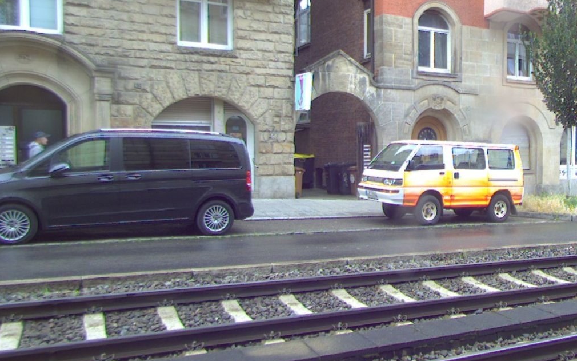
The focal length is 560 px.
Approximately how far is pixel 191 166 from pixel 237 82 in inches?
220

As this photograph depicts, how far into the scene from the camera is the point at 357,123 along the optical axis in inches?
697

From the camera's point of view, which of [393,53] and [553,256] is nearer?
[553,256]

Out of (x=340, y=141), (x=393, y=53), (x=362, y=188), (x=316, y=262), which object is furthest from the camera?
(x=340, y=141)

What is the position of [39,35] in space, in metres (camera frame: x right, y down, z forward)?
(-5.54, -3.20, 14.09)

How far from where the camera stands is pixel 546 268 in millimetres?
7999

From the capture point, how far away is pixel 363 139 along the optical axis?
17.8 metres

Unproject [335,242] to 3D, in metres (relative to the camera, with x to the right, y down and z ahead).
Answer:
(0.82, 1.03, 9.74)

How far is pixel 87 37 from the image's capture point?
14691mm

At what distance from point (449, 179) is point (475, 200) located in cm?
104

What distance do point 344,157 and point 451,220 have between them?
7.54 m

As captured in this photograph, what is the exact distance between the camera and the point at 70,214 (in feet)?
33.9

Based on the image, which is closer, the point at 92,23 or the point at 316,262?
the point at 316,262

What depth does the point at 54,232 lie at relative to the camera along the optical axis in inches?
426

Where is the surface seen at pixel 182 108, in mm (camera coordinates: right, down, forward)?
(-2782, -1866, 16017)

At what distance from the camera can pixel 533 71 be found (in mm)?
16158

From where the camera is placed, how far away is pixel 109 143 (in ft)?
34.7

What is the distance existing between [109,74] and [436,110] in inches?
396

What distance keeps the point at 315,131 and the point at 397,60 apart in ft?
18.4

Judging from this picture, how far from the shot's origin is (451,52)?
1852cm

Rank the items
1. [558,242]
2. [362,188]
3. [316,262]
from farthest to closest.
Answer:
[362,188]
[558,242]
[316,262]

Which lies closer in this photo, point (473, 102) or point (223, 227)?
point (223, 227)

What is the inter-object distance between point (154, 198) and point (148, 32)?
598 centimetres
